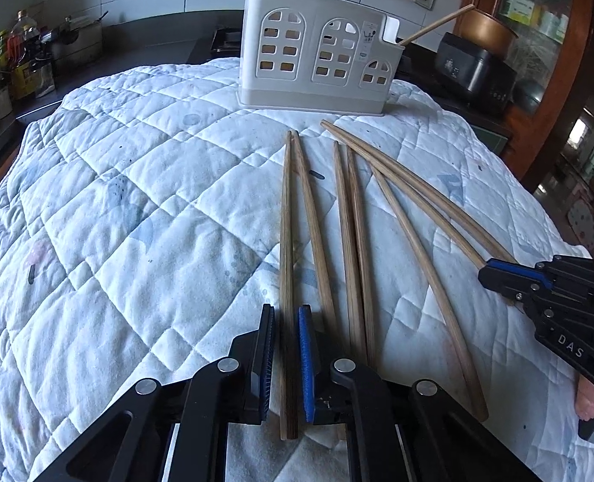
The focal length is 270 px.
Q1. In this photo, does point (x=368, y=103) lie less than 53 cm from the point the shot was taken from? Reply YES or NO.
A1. YES

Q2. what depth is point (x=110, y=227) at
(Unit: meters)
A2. Roughly 0.142 m.

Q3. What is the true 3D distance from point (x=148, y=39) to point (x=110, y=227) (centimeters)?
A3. Looks like 96.2 cm.

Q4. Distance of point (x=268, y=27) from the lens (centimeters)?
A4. It's roughly 20.5 cm from the lens.

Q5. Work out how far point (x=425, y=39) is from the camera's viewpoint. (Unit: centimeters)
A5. I'd estimate 87.3 cm.

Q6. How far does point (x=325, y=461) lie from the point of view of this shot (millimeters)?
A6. It's roughly 84 mm from the lens.

